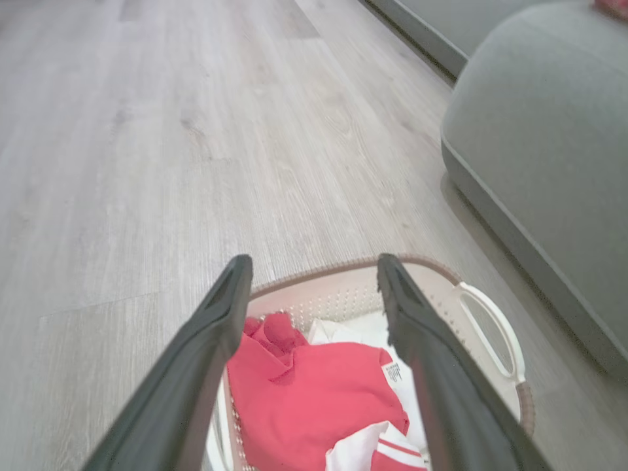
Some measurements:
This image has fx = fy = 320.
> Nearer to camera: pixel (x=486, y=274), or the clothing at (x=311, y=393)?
the clothing at (x=311, y=393)
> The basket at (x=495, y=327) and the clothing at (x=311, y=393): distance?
0.216 metres
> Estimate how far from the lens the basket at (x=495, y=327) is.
0.350 metres
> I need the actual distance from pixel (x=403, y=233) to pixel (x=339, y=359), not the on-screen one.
0.321 metres
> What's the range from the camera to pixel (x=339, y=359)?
0.375 metres
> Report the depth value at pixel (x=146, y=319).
0.504 metres
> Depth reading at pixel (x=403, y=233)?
0.620 metres
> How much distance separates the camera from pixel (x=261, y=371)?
0.375 metres
